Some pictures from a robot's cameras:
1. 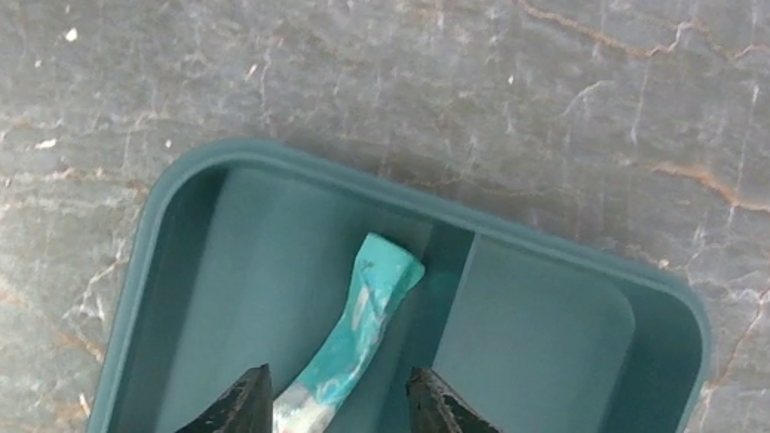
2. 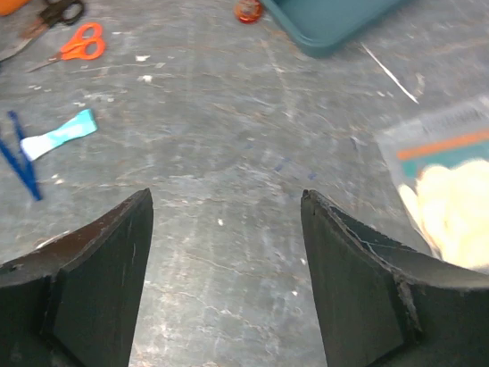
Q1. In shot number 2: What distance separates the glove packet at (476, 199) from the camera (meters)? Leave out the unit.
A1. 0.275

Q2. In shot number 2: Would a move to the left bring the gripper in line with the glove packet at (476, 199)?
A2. no

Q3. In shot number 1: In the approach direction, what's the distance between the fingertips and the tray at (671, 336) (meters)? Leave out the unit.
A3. 0.030

